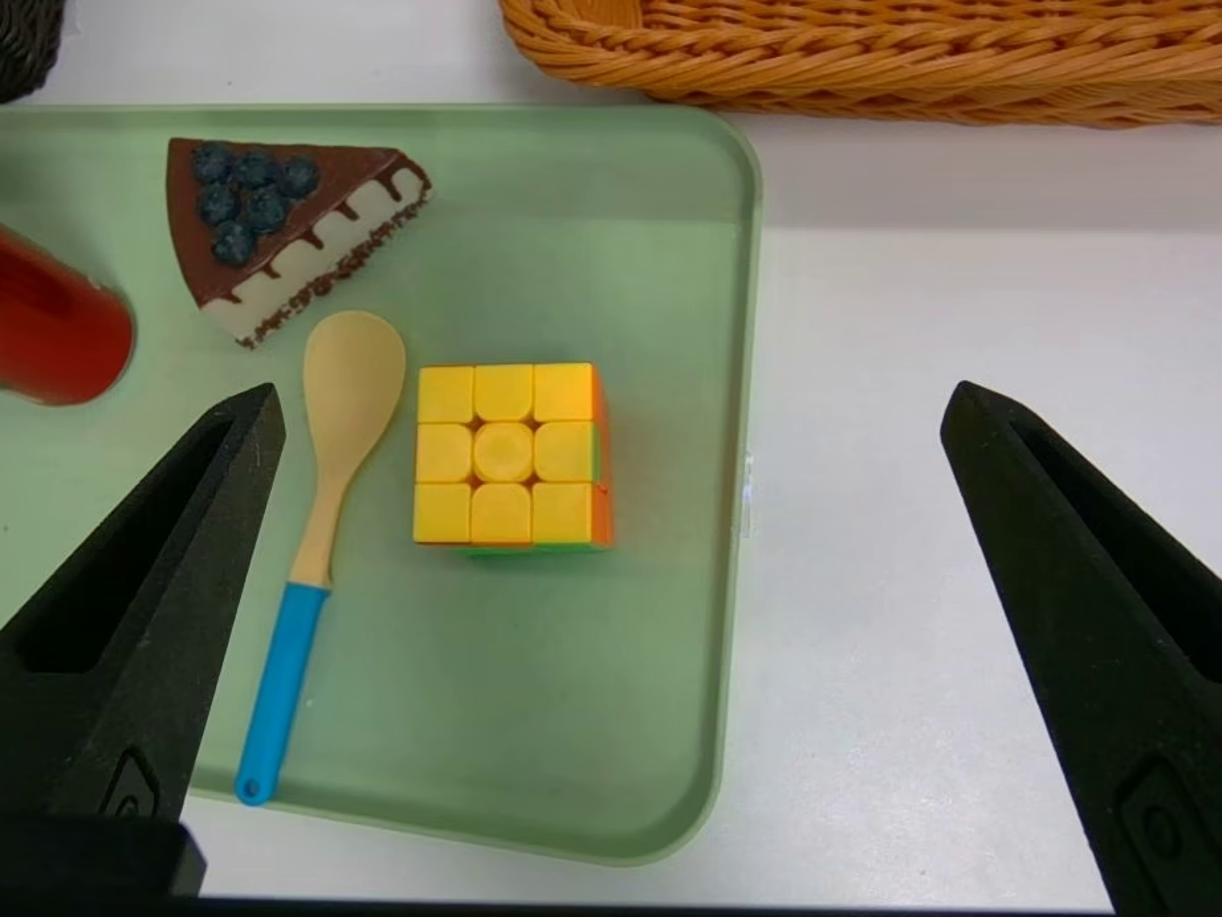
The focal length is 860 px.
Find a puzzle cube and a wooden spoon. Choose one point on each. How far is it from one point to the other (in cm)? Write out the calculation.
Puzzle cube: pixel (513, 433), depth ≈ 26.3 cm
Wooden spoon: pixel (354, 347), depth ≈ 32.6 cm
Offset in the image plane ≈ 7.0 cm
Depth offset = 32.6 - 26.3 = 6.3 cm
Total distance = √(offset in the image plane² + depth offset²) = √(7.0² + 6.3²) = 9.4 cm
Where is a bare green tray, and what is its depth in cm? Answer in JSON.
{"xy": [513, 709], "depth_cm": 30.3}
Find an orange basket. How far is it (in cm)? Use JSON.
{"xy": [1115, 47], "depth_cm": 22.3}
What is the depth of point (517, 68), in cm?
34.7
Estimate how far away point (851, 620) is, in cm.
29.1
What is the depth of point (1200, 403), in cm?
28.4
